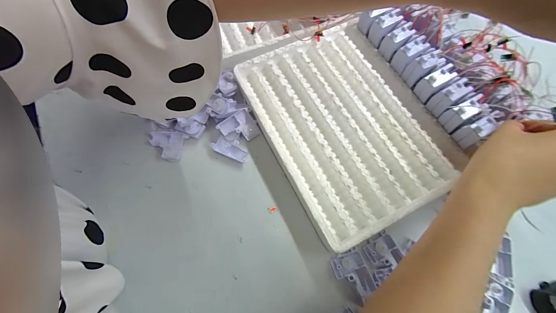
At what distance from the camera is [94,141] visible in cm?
36.3

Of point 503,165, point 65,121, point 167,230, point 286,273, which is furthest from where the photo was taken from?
point 65,121

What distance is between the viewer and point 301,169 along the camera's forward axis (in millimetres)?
321

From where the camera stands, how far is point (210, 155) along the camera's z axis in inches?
13.71

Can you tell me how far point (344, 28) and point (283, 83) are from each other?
0.14 meters

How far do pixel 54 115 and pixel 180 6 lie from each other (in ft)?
1.16

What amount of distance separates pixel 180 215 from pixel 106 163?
13.2cm

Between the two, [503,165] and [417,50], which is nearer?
[503,165]

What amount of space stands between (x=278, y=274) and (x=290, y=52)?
0.31m

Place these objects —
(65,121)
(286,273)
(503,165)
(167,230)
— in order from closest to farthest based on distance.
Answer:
(503,165) → (286,273) → (167,230) → (65,121)

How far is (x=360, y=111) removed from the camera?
0.34 m

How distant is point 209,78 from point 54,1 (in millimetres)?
121

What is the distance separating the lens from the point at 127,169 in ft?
1.12

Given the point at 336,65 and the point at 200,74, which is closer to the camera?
the point at 200,74

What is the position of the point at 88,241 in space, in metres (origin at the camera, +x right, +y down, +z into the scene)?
(-0.191, 0.085, 0.249)

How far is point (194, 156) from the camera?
1.141ft

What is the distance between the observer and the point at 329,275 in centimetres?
28.6

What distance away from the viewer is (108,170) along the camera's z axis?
1.115ft

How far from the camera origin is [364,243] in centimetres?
29.8

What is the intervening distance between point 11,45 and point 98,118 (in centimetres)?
26.0

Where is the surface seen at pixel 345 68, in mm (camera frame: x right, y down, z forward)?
(102, -132, 371)

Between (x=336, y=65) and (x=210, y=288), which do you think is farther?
(x=336, y=65)

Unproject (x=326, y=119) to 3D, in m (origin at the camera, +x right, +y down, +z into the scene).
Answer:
(0.065, -0.051, 0.333)
